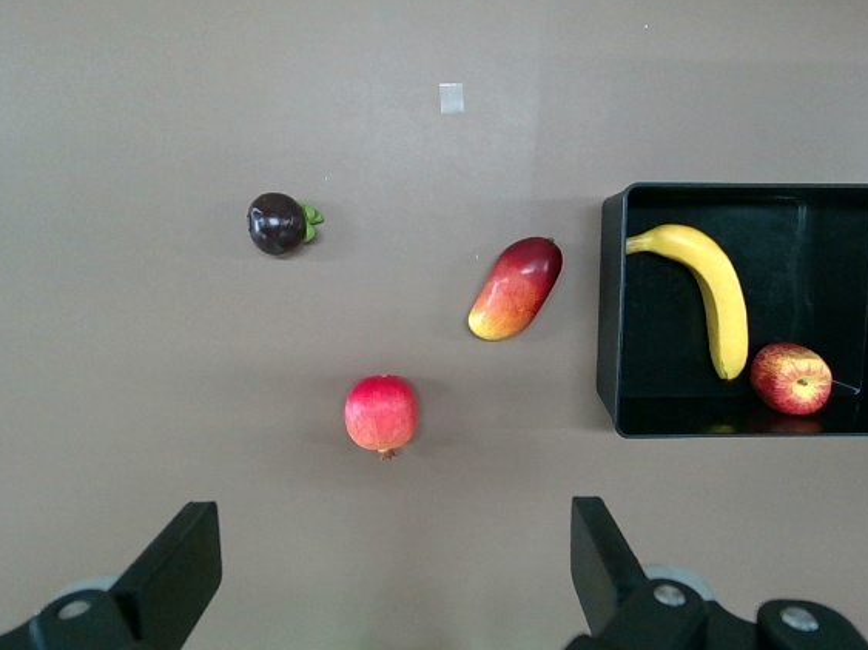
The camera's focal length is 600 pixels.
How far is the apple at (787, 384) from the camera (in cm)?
62.7
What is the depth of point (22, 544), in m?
0.674
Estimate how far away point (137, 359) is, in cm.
65.1
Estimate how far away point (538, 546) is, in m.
0.682
